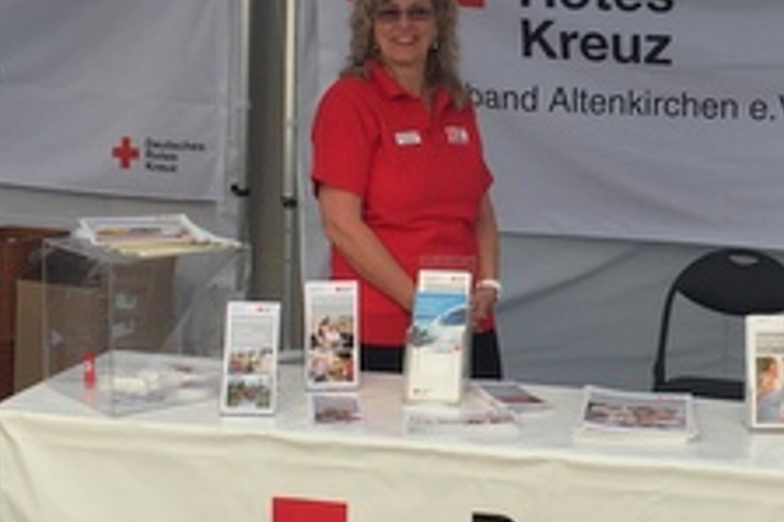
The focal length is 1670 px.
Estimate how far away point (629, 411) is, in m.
2.445
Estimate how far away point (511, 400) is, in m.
2.594
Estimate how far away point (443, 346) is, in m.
2.514
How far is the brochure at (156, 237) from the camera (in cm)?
270.6
